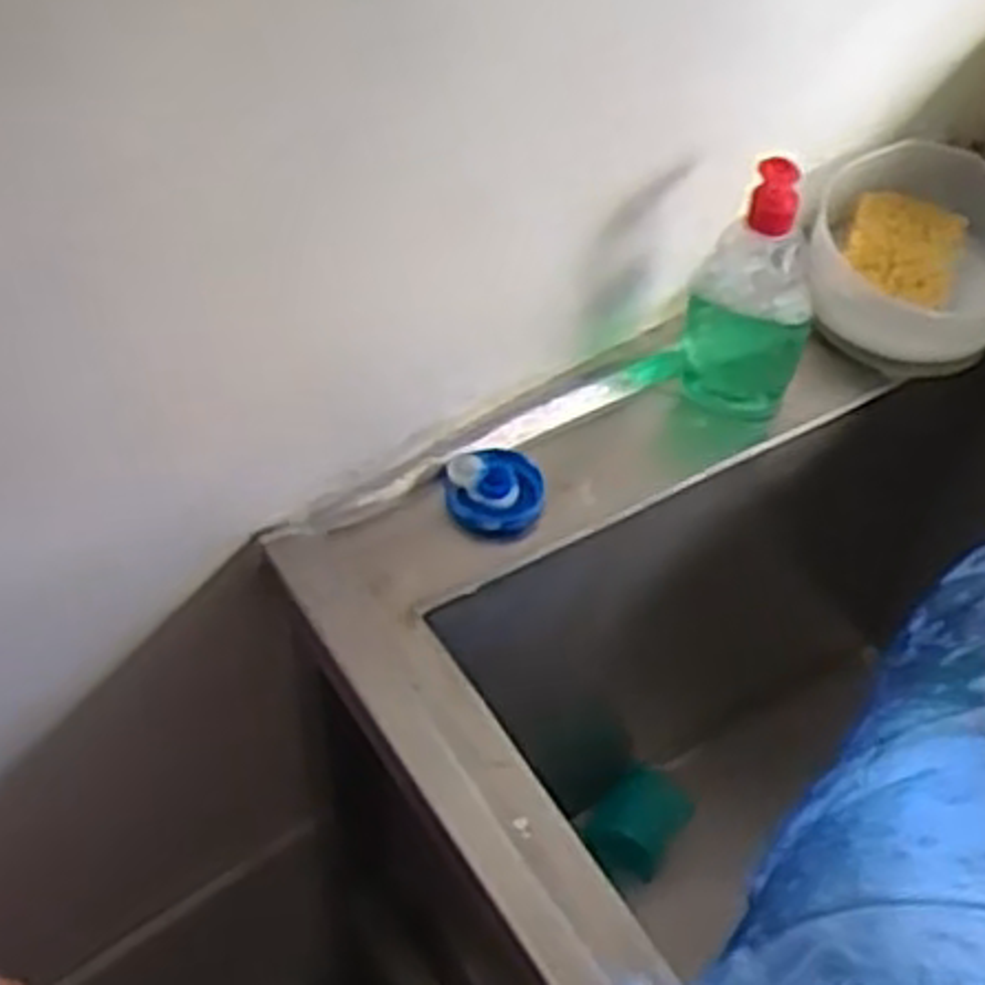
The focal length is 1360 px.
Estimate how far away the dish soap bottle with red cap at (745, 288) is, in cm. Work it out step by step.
Endpoints: (775, 156), (730, 416)
Physical size ~ 15.7 cm
Size in pixels = sqrt((775 - 730)**2 + (416 - 156)**2) = 264 px
Depth = focal length * physical size / size in pixels = 1360 * 15.7 / 264 = 80.9 cm
